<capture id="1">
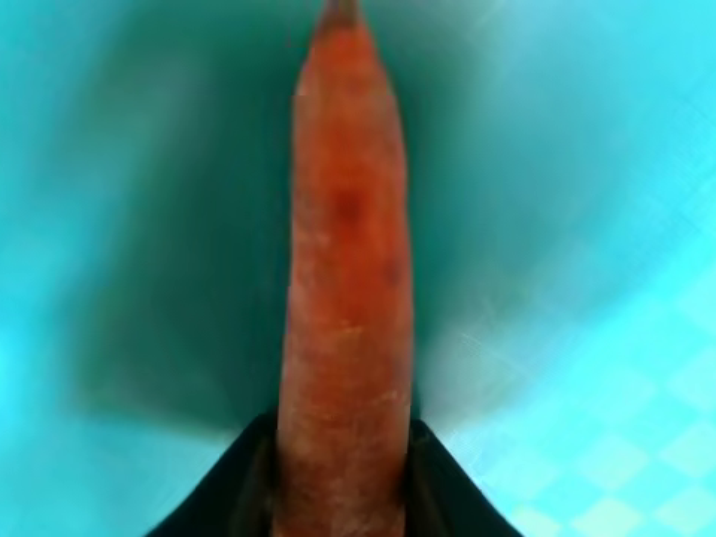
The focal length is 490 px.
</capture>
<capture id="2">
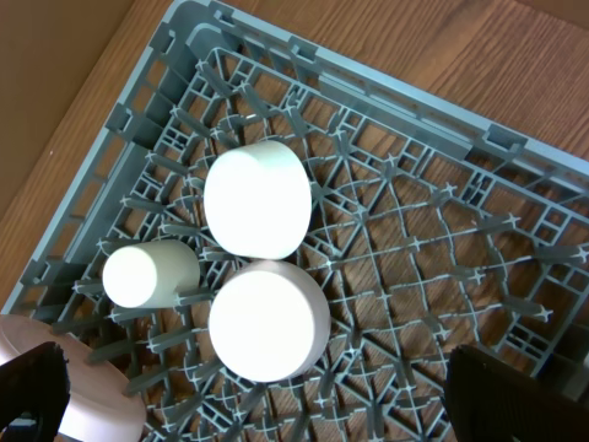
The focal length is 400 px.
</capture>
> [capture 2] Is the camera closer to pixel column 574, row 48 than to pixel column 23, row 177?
yes
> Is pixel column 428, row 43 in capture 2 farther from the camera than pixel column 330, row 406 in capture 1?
yes
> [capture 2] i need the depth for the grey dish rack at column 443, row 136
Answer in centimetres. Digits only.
38.4
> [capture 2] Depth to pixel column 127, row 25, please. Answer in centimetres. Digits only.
52.5
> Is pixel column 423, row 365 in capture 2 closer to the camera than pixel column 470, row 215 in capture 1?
no
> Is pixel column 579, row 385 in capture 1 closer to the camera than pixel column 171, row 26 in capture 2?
yes
